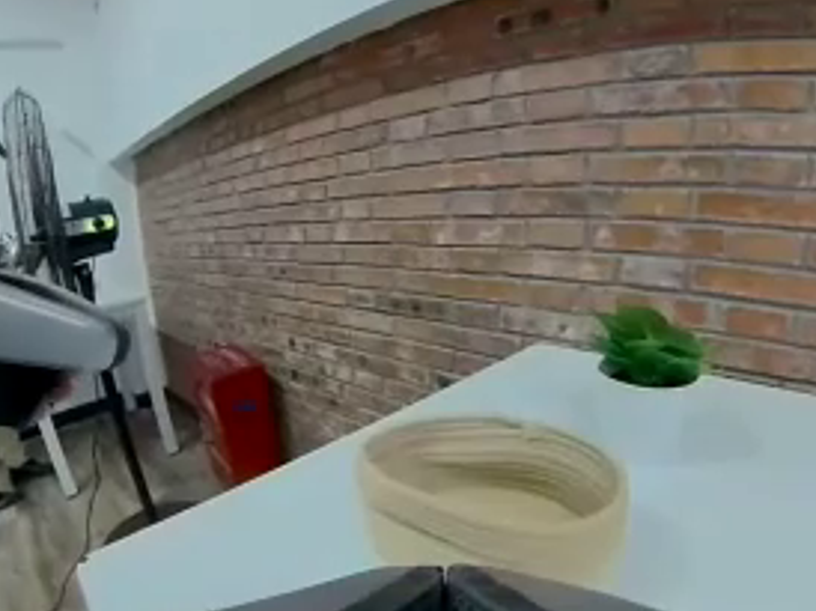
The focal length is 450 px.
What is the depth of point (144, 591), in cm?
30.8
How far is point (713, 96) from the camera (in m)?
0.60
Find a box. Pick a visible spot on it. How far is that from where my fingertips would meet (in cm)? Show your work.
Where the fingertips would meet: at (416, 563), depth ≈ 10.7 cm
Box: at (498, 496), depth ≈ 41.8 cm
Forward = object depth - fingertip depth = 41.8 - 10.7 = 31.1 cm
Right of the fingertips ≈ 5.9 cm
Down from the fingertips ≈ 8.6 cm
Distance = sqrt(forward^2 + right^2 + down^2) = sqrt(31.1^2 + 5.9^2 + 8.6^2) = 32.8 cm
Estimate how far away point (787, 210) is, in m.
0.58
